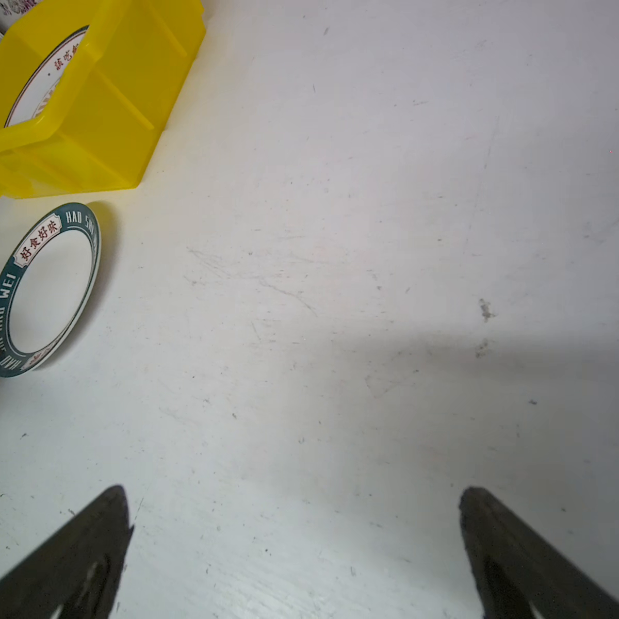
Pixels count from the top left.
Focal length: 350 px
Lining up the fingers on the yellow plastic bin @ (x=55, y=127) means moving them 7.6 inches left and 3.2 inches up.
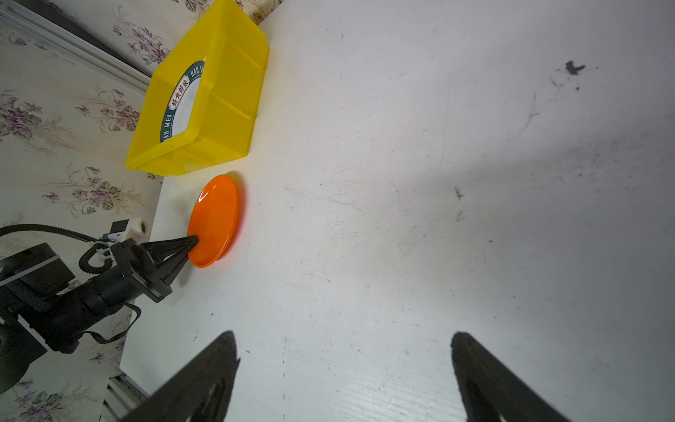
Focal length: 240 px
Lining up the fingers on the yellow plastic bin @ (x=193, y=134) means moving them 8.1 inches left and 1.0 inches up.
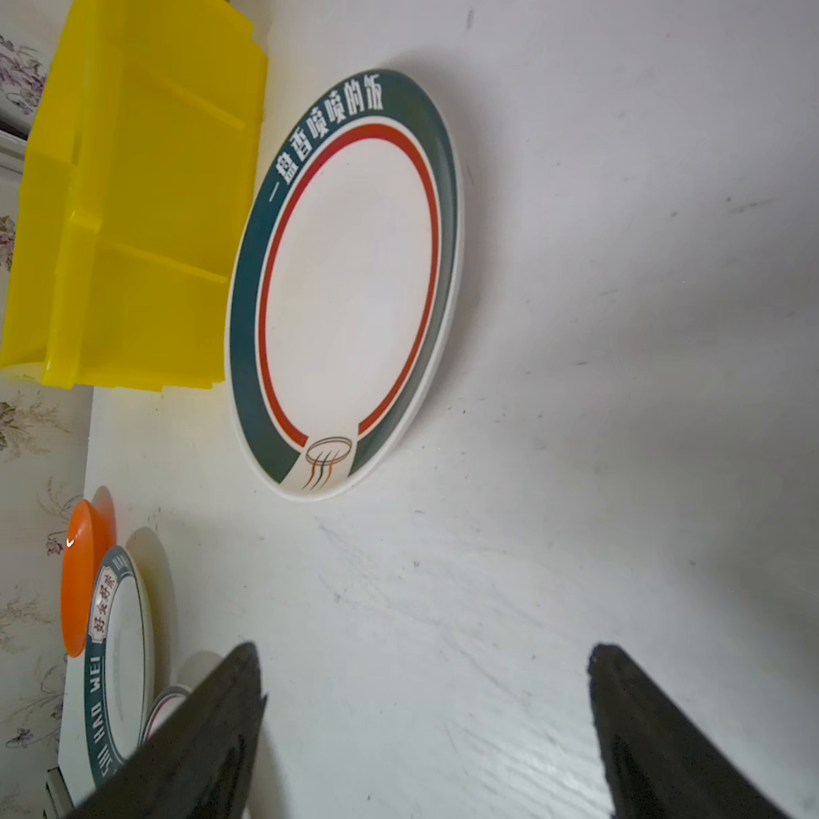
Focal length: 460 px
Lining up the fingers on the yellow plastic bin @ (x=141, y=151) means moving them 5.9 inches left and 3.6 inches up.
